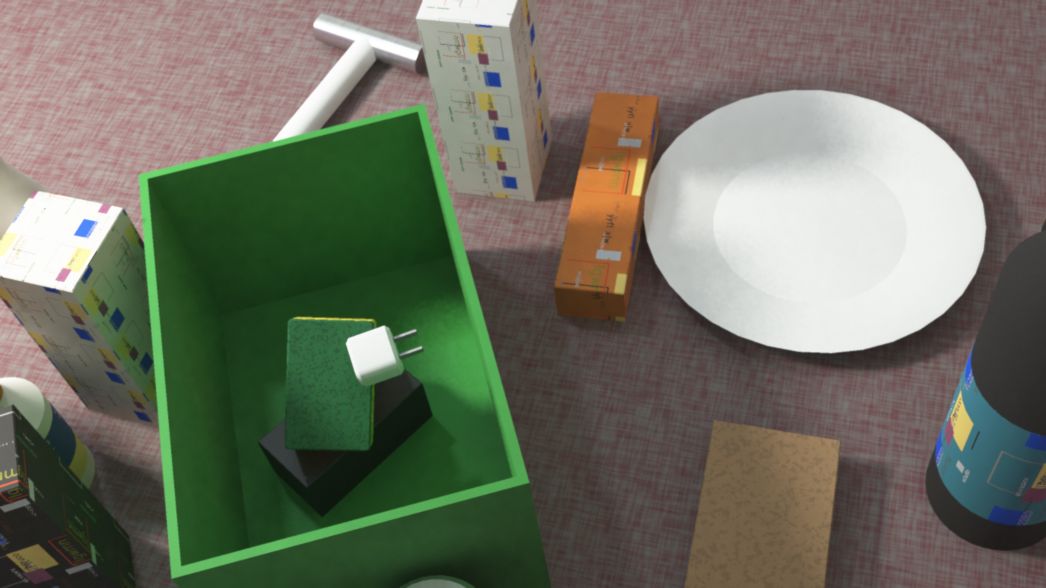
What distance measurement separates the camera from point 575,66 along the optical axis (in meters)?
1.09

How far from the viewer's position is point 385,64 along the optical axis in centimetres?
111.7

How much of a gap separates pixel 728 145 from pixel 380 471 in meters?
0.39

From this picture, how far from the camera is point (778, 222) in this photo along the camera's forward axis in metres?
0.97

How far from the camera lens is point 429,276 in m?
0.97

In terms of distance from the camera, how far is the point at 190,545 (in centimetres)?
70.0

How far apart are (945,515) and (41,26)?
3.054 feet

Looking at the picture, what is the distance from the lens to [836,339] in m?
0.89

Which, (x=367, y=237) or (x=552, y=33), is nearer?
(x=367, y=237)

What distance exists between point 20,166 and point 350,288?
347 millimetres

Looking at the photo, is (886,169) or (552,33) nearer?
(886,169)

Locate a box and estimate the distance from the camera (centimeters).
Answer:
[489, 93], 91.2 centimeters

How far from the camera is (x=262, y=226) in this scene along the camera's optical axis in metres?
0.90

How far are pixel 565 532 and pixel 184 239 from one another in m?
0.34

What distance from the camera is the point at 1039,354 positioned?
62.8 centimetres

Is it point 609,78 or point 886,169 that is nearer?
point 886,169

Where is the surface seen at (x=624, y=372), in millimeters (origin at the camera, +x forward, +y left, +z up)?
(908, -75, -58)

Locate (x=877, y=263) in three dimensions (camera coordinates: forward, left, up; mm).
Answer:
(936, -270, 24)
